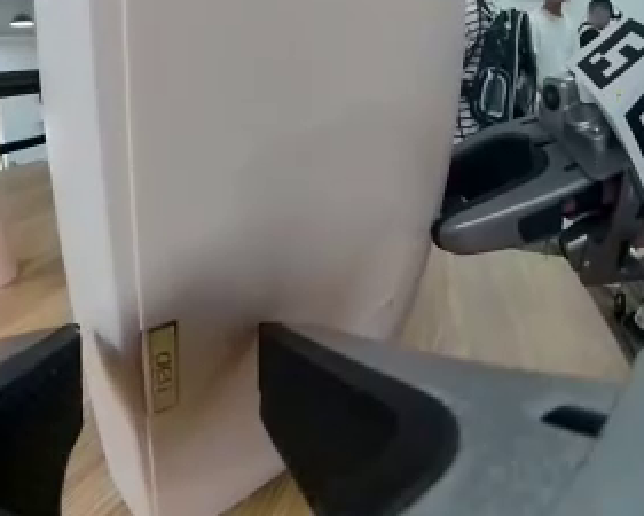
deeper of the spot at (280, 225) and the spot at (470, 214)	the spot at (470, 214)
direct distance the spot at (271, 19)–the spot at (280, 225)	5.8 centimetres
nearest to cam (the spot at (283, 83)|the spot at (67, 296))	the spot at (283, 83)
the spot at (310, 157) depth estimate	10.5 centimetres
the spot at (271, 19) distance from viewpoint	7.5 centimetres
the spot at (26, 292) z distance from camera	30.4 centimetres
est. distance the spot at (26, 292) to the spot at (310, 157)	38.8 centimetres
